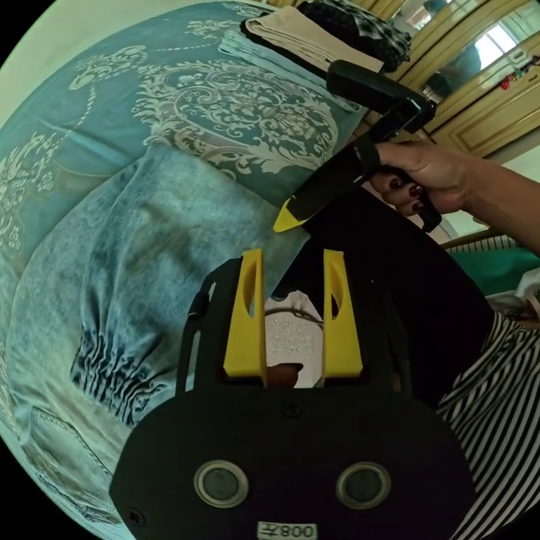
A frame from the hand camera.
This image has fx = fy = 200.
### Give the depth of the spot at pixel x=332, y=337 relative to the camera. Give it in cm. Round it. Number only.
7

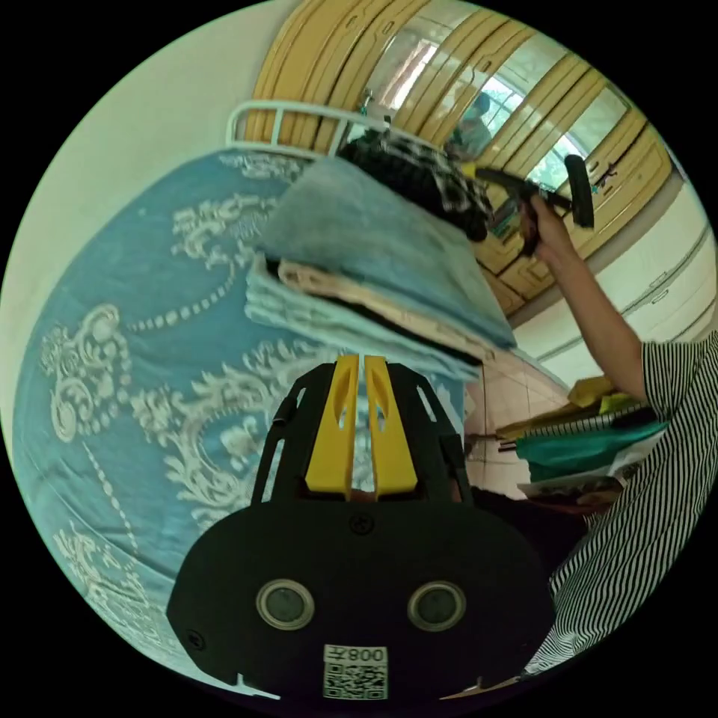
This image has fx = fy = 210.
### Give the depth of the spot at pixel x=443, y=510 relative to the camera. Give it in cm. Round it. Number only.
5

